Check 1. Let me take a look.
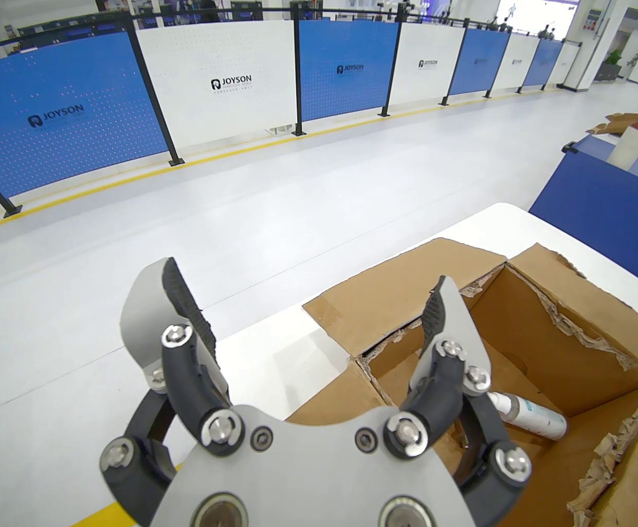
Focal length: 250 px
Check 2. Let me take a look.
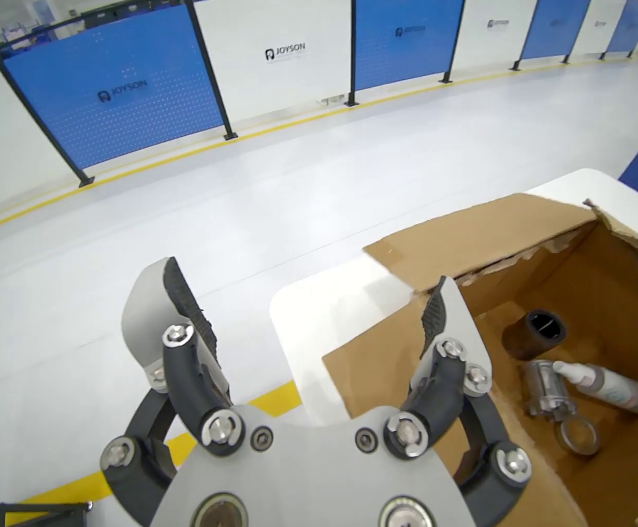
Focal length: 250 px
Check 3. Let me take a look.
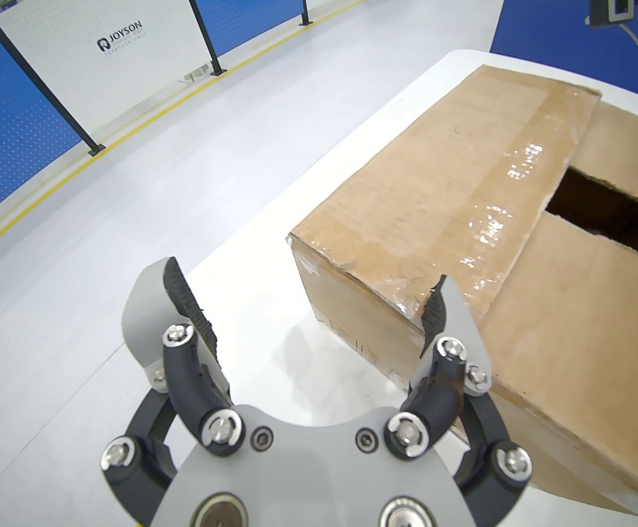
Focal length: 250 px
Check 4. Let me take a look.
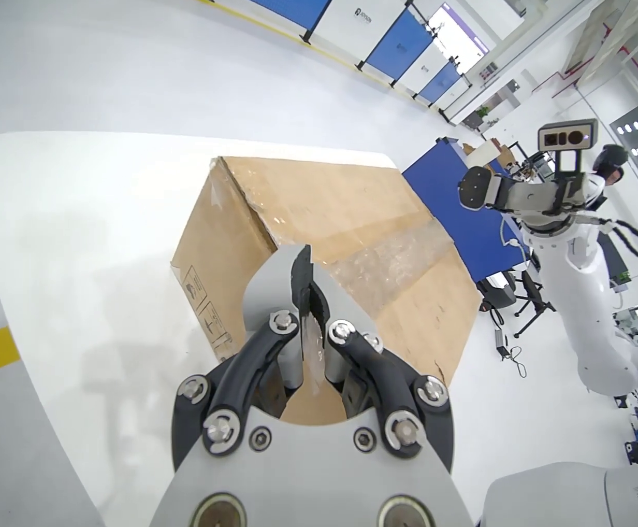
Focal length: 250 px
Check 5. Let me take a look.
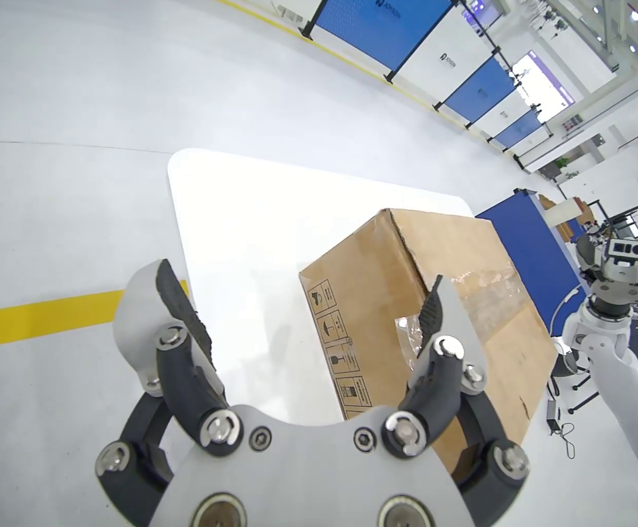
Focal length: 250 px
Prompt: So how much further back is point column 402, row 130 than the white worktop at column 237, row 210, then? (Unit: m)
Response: 2.50 meters

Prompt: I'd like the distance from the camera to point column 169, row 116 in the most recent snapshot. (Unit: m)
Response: 1.13 meters

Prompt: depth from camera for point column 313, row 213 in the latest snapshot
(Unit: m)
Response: 0.41 meters

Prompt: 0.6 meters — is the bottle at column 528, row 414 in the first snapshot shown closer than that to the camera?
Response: Yes

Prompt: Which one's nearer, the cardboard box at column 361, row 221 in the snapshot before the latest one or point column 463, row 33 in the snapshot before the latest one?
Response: The cardboard box at column 361, row 221 in the snapshot before the latest one

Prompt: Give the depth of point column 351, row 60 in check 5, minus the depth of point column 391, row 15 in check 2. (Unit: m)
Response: 0.46 meters

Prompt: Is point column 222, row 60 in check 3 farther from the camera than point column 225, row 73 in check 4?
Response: Yes

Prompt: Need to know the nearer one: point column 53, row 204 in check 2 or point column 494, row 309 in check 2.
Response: Point column 494, row 309 in check 2

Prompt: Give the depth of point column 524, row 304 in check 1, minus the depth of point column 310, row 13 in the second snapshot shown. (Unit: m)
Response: -1.69 meters

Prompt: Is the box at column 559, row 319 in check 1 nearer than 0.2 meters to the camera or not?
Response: No

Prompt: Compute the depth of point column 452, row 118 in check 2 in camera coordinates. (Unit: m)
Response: 2.42 meters

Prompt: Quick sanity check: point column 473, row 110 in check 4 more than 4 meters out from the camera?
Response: Yes

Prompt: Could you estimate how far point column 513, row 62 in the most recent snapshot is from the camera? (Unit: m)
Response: 4.28 meters

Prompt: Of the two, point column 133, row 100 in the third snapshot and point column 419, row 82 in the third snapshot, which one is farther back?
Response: Point column 133, row 100 in the third snapshot

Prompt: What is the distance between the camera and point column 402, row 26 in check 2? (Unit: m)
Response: 2.47 meters

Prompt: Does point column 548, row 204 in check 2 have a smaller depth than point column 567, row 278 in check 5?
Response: Yes

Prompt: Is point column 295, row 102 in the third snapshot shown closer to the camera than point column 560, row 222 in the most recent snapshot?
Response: No

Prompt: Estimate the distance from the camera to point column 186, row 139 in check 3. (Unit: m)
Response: 1.84 meters

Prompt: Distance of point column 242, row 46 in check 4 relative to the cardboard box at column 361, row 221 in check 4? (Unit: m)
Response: 2.61 meters

